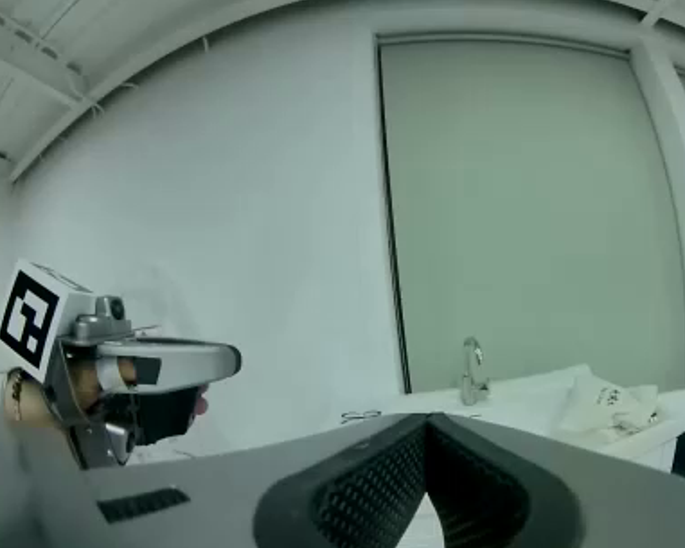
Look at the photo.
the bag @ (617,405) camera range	438 millimetres
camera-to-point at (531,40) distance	1015 millimetres
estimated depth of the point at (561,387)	731 millimetres
